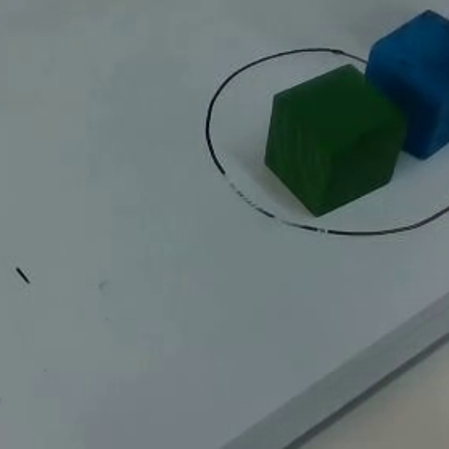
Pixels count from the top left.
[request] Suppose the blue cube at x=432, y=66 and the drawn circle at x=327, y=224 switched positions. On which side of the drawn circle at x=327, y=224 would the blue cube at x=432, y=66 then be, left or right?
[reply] left
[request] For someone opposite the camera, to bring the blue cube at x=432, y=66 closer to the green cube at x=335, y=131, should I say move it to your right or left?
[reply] right
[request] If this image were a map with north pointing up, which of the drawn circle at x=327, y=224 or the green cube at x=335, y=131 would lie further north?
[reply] the green cube
